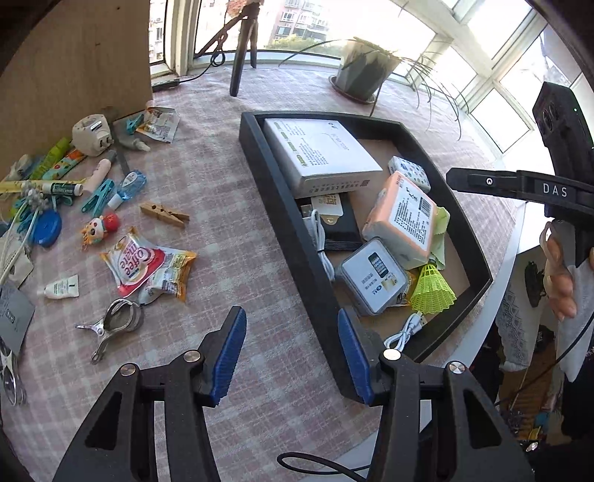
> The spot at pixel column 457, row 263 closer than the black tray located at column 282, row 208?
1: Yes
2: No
2
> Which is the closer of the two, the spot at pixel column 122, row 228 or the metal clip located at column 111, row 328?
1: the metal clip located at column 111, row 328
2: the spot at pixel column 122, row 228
1
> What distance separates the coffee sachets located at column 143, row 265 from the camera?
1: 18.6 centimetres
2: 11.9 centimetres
1
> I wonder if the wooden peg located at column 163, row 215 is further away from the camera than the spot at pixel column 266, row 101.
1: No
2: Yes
1
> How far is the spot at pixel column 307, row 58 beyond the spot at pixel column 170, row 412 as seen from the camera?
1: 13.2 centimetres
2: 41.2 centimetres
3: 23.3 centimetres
2
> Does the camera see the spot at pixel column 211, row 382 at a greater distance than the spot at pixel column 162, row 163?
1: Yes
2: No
2
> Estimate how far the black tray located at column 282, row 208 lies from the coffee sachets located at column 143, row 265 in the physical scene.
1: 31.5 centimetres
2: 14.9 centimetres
2
